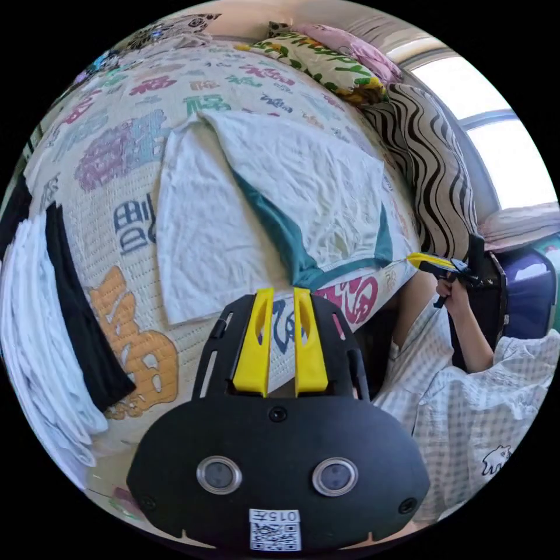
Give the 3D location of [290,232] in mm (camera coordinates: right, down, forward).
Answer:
(10, -74, 219)

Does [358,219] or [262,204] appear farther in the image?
[358,219]

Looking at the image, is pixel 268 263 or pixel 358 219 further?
pixel 358 219

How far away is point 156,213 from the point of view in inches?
5.79

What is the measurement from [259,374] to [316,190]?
290 millimetres

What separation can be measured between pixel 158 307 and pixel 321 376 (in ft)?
0.57

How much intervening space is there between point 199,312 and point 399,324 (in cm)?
53.5

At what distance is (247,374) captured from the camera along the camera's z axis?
0.06 meters

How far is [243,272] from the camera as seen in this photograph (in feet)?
0.63

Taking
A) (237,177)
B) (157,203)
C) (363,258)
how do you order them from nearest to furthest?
(157,203) < (237,177) < (363,258)

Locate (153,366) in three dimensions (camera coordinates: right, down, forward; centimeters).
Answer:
(-14.5, 9.0, 13.6)

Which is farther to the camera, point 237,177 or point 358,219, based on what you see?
point 358,219

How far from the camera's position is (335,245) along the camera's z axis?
26.4 centimetres

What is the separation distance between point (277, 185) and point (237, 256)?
129mm

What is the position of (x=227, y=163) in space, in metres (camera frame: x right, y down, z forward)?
(-0.080, -0.175, 0.188)

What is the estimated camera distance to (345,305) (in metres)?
0.27

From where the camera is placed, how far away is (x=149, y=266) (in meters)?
0.14

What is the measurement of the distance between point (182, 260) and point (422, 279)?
64.8 cm

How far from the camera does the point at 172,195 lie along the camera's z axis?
0.16 meters

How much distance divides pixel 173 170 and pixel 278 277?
20.8 cm

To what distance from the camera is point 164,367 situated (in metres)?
0.14

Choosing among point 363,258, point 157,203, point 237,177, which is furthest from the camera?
point 363,258

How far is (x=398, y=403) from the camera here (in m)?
0.24
